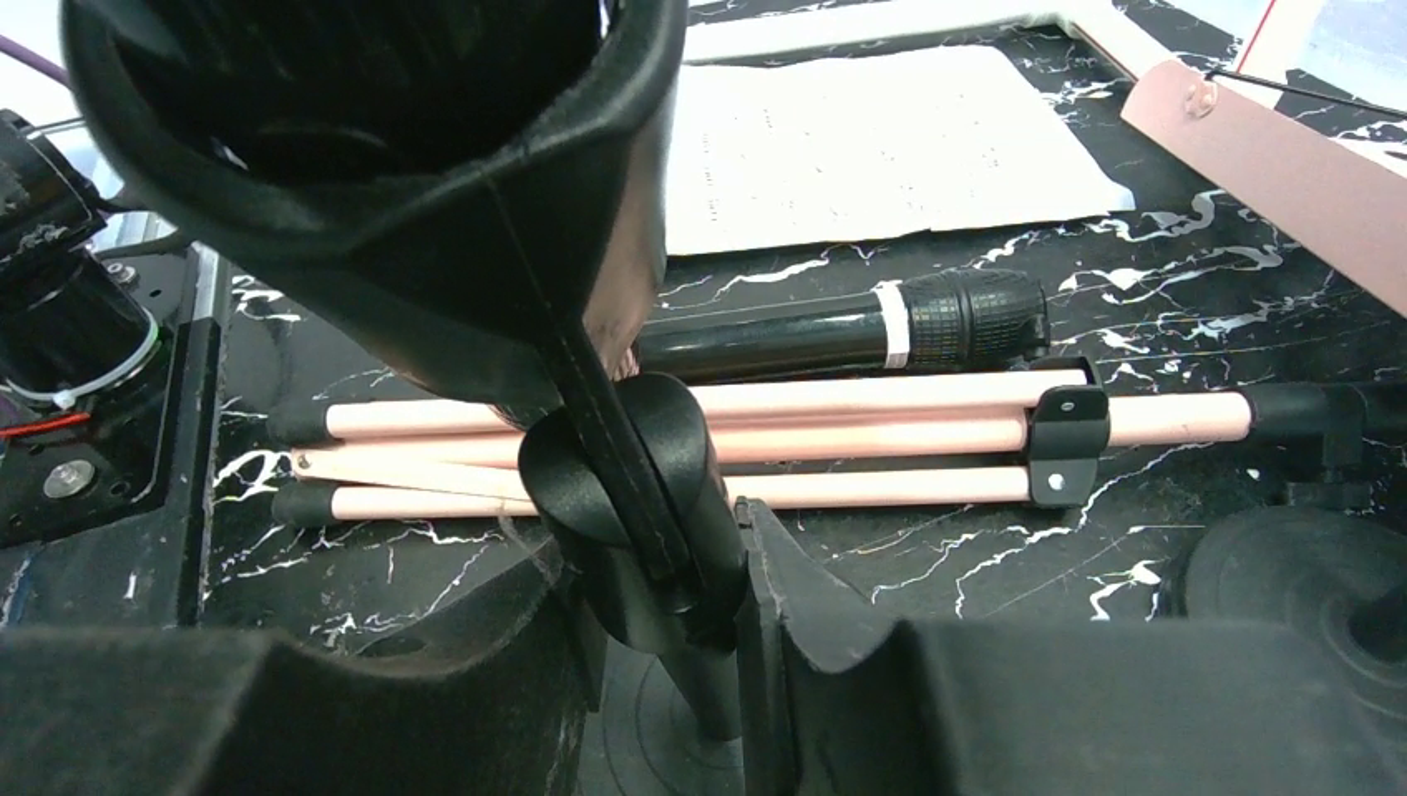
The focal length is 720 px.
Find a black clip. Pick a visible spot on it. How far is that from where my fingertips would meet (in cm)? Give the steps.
Where the fingertips would meet: at (666, 491), depth ≈ 14.9 cm
Black clip: at (1067, 435), depth ≈ 26.7 cm
Forward = object depth - fingertip depth = 26.7 - 14.9 = 11.8 cm
Right of the fingertips ≈ 14.3 cm
Down from the fingertips ≈ -0.7 cm
Total distance = √(forward² + right² + down²) = √(11.8² + 14.3² + (-0.7)²) = 18.6 cm
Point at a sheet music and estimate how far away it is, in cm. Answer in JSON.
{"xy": [886, 145], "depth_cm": 44.0}
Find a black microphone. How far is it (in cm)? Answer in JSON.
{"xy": [949, 322], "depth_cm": 30.2}
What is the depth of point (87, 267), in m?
0.32
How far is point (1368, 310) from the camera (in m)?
0.34
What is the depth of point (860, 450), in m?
0.28
